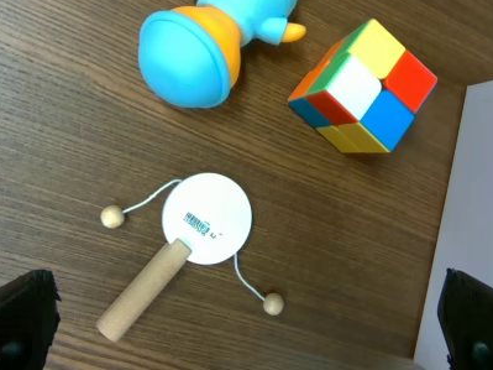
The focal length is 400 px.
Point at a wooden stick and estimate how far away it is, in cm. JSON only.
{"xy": [116, 321], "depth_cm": 19.8}
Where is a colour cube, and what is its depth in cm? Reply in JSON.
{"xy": [357, 98], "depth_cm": 20.2}
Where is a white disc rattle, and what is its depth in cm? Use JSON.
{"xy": [206, 213], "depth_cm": 22.1}
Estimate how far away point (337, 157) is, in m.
0.25
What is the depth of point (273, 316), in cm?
23.8
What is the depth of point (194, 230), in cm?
21.8
